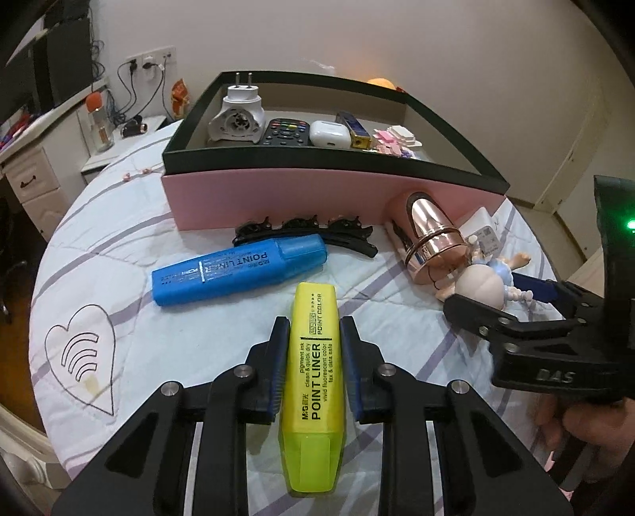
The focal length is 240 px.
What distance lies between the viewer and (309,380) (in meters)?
0.092

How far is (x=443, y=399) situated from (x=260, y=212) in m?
0.140

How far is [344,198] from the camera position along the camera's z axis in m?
0.155

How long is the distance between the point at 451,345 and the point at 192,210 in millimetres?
184

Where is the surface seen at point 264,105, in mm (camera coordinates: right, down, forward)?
(-63, -209, 277)

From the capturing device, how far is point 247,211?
0.489 ft

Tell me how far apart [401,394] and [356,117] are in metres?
0.349

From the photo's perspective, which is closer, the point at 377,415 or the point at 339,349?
the point at 377,415

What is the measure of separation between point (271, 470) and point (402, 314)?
0.113 metres

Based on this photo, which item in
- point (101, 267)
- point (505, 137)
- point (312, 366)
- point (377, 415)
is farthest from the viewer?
point (505, 137)

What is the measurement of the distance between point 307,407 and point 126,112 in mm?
1340

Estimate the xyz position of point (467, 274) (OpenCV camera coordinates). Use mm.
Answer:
(101, 9, 135)

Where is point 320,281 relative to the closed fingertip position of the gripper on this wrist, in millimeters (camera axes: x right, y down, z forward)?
(5, -23, 13)

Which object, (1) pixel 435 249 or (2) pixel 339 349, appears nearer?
(2) pixel 339 349

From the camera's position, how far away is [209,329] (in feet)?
0.375

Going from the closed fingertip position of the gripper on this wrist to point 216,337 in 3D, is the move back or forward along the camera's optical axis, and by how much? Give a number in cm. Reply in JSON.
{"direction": "back", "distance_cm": 1.8}

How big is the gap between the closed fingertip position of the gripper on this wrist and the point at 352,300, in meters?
0.029

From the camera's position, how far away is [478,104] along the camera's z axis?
1013 millimetres

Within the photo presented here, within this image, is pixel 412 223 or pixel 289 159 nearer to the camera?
pixel 289 159

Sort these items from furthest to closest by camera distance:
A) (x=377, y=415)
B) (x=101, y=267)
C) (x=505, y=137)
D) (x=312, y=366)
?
(x=505, y=137) → (x=101, y=267) → (x=312, y=366) → (x=377, y=415)

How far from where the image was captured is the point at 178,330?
0.362 feet

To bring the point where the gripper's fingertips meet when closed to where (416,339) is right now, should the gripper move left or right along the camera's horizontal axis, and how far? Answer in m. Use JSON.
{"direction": "right", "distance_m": 0.063}

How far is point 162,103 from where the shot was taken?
2.596ft

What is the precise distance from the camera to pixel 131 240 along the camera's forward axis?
0.443 ft

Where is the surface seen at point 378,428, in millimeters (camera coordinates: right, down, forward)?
(33, 82, 97)

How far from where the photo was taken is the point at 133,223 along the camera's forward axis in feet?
0.469

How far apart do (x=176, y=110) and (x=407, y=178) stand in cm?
106.1
